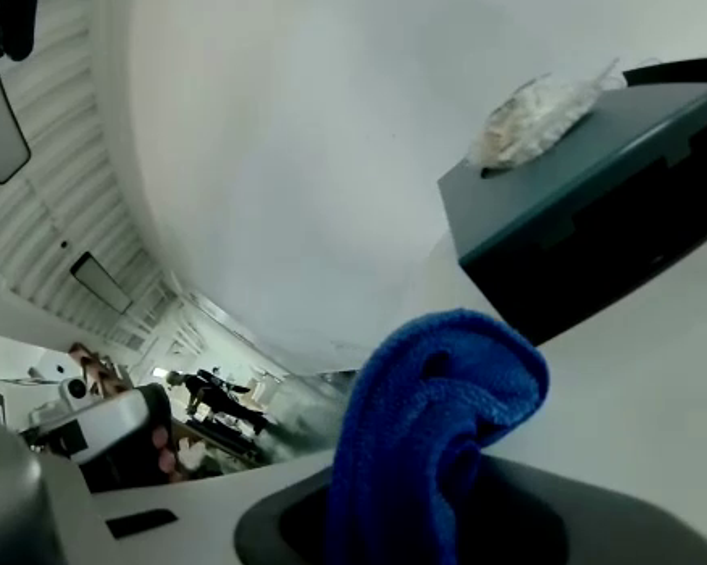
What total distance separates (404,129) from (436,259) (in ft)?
1.192

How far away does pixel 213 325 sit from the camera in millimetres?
3319

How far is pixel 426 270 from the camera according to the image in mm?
292

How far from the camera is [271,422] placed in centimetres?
339.3

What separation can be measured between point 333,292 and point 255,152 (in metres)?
0.646

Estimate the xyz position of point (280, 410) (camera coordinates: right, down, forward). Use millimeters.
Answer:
(-1199, 1908, 3399)

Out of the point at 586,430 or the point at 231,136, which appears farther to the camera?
the point at 231,136

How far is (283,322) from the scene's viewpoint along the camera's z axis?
1830 millimetres

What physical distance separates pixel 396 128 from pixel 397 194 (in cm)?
16.3

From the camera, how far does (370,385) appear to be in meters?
0.063

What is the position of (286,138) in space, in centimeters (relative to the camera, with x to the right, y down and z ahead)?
(-19.4, -40.4, 66.1)

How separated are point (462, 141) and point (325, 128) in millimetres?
331

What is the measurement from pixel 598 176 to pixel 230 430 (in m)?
4.494

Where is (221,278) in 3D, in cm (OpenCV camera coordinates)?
(-97.0, -5.4, 176.6)

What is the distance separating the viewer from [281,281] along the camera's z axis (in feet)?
4.350

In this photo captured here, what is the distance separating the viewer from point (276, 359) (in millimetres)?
3253

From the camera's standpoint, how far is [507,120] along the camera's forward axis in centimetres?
10.7

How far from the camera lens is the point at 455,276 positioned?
0.728ft

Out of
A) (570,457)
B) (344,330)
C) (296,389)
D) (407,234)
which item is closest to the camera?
(570,457)

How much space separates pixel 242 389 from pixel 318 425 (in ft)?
6.915

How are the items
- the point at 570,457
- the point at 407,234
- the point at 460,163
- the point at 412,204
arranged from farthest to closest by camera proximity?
the point at 407,234
the point at 412,204
the point at 460,163
the point at 570,457

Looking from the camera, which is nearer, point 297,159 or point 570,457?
point 570,457
